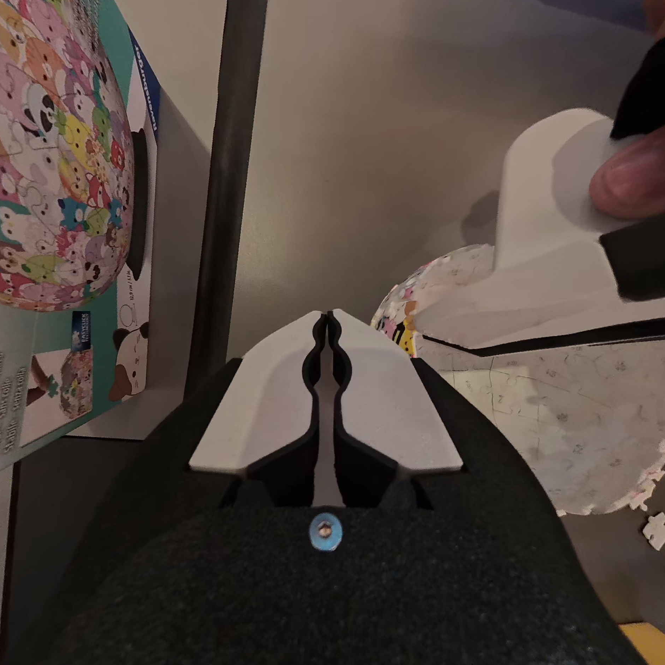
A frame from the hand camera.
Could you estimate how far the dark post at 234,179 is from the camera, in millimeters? 185 mm.
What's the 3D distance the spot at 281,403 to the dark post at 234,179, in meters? 0.168 m.
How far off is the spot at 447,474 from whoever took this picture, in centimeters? 6.2 cm.
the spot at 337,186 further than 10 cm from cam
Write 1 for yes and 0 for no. 1
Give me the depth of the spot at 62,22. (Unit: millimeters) 100 mm.
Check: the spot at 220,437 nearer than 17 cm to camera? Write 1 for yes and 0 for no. 1
